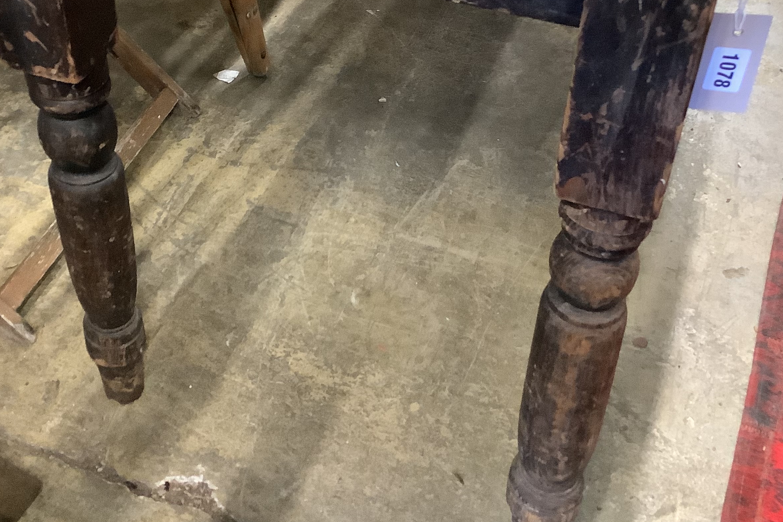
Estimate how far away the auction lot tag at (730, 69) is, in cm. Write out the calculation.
Edges: (746, 14), (718, 110)
True span ≈ 8.0 cm
Span in the image = √((746 − 718)² + (110 − 14)²) = 100 px
Focal length ≈ 840 px
Distance = focal length × true span / span in the image = 840 × 8.0 / 100 = 67.2 cm
